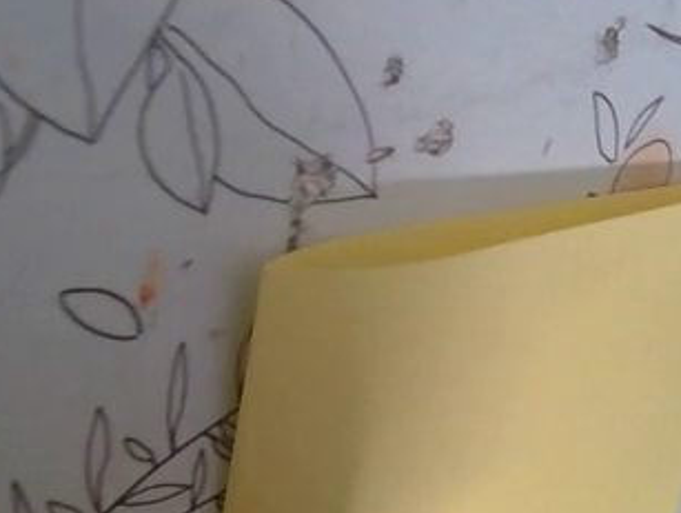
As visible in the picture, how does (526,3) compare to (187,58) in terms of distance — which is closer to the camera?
(187,58)

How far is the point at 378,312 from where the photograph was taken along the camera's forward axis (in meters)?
0.081

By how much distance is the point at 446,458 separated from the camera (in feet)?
0.325

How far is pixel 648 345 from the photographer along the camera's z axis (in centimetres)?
12.4

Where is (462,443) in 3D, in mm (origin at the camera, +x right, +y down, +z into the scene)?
(14, 22, 100)

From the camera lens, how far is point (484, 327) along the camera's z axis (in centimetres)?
9.4

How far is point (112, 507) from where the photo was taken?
0.070 metres

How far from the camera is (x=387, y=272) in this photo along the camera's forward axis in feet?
0.264

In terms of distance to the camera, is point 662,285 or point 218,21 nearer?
point 218,21

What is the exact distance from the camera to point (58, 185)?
5.8 centimetres

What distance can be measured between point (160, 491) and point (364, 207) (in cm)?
3.0

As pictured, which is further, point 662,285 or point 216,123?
point 662,285

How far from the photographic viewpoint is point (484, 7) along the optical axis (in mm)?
79

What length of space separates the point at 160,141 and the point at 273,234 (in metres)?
0.014

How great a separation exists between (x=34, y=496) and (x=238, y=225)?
0.085 feet

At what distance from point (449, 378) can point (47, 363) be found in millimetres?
46

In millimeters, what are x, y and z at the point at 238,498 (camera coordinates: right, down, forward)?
(-9, 22, 79)

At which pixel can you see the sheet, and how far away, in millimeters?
[506, 418], 105 millimeters
